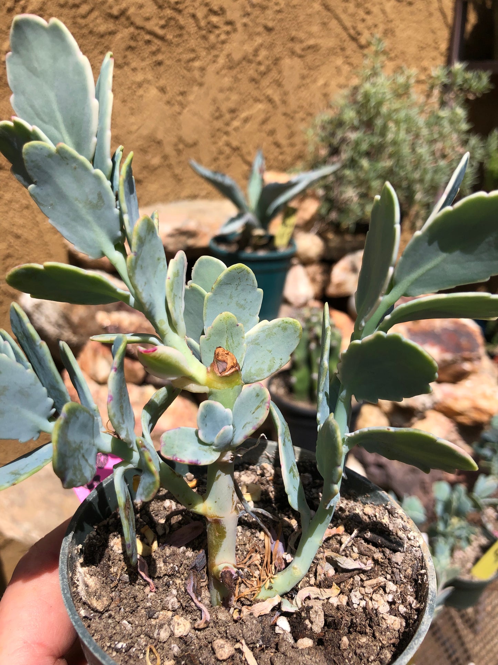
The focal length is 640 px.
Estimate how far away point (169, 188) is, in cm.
86.4
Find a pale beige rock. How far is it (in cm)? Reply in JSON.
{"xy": [447, 344], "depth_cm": 85.0}
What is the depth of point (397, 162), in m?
0.96
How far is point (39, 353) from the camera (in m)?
0.34
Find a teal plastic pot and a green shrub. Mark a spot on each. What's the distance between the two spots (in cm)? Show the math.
Teal plastic pot: at (262, 271), depth ≈ 81.7 cm
Green shrub: at (396, 139), depth ≈ 94.3 cm
Offset in the image plane ≈ 28.5 cm
Depth offset = 94.3 - 81.7 = 12.6 cm
Distance = √(offset in the image plane² + depth offset²) = √(28.5² + 12.6²) = 31.2 cm
